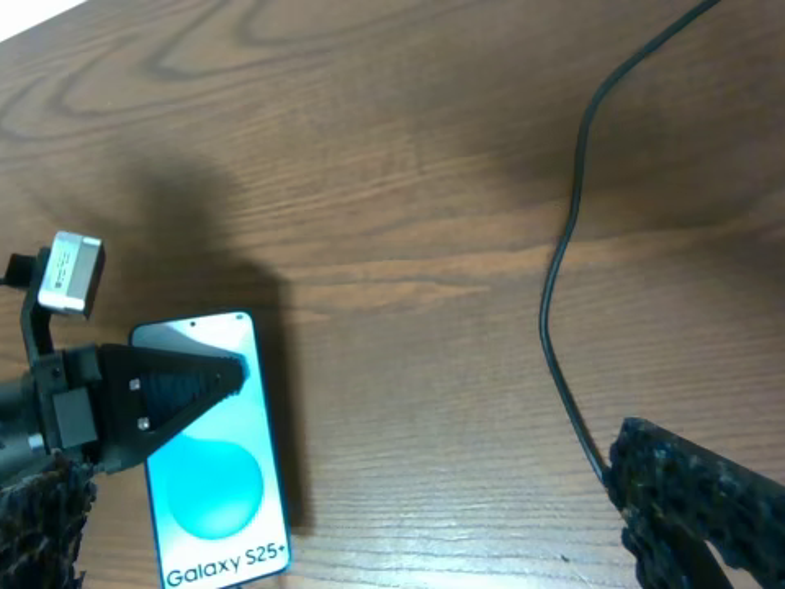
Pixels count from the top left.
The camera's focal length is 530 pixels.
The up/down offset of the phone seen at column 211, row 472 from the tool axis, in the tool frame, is 15.2 cm down.
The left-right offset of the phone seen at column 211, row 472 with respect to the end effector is 6.7 cm left.
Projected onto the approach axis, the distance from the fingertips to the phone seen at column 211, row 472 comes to 16.4 cm.
